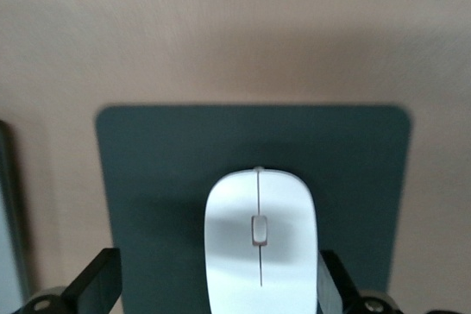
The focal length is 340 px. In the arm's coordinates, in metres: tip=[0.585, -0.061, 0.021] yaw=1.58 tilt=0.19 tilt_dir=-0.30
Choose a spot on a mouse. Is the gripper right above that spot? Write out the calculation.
Mouse: pixel (260, 254)
Where the gripper would land: (221, 255)
Gap right in the picture ≈ 0.020 m
Gap up in the picture ≈ 0.001 m
Picture right, in the arm's axes = (cos(yaw), sin(yaw)) = (cos(1.58), sin(1.58)) = (-0.009, 1.000)
Picture up, in the arm's axes = (-sin(yaw), cos(yaw)) = (-1.000, -0.009)
Move = gap right × picture right + gap up × picture up = 0.020 × (-0.009, 1.000) + 0.001 × (-1.000, -0.009) = (-0.001, 0.020) m
New position = tip + move = (0.585, -0.061) + (-0.001, 0.020) = (0.584, -0.041) m
Distance to move = √((-0.001)² + 0.020²) = 0.02002 m
Lined up (within 0.02 m)? 0.02002 ≥ 0.02, so no
